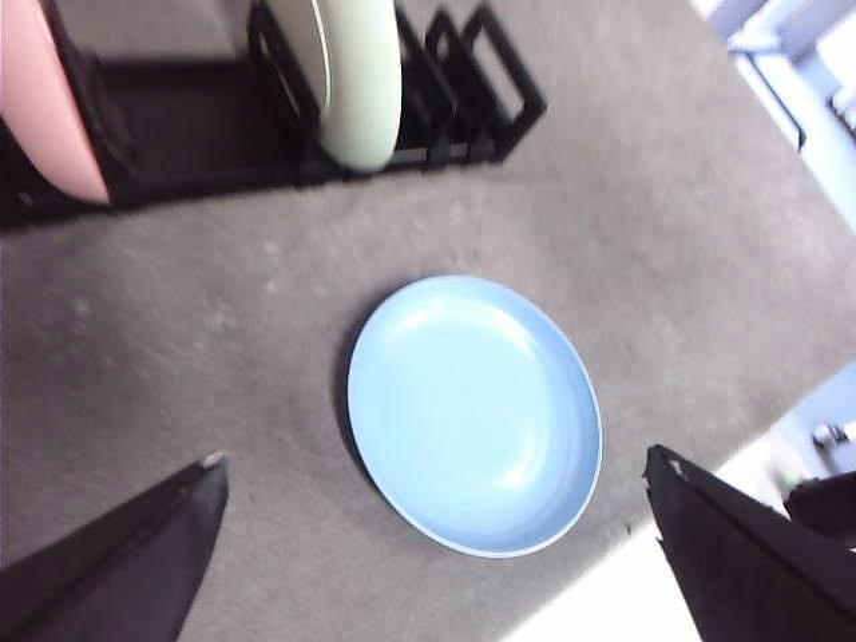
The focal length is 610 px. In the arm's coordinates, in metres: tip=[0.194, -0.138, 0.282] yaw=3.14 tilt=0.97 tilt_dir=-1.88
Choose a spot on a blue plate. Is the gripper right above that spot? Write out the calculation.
Blue plate: at (475, 408)
Spot straight below the gripper: (244, 613)
Error right in the picture ≈ 0.143 m
Error up in the picture ≈ 0.140 m
Picture right, in the arm's axes = (cos(yaw), sin(yaw)) = (cos(3.14), sin(3.14)) = (-1.000, 0.002)
Picture up, in the arm's axes = (-sin(yaw), cos(yaw)) = (-0.002, -1.000)
Move = error right × picture right + error up × picture up = 0.143 × (-1.000, 0.002) + 0.140 × (-0.002, -1.000) = (-0.143, -0.140) m
Goal = tip + move = (0.194, -0.138) + (-0.143, -0.140) = (0.051, -0.278) m
Distance to move = √((-0.143)² + (-0.140)²) = 0.200 m
Lined up (within 0.02 m)? 0.200 ≥ 0.02, so no
